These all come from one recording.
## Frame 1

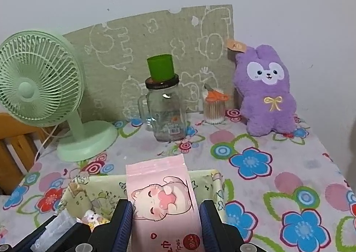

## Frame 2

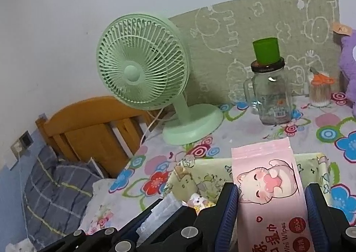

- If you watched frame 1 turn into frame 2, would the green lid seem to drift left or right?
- Right.
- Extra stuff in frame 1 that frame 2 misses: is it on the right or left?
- Right.
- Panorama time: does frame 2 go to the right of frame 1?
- No.
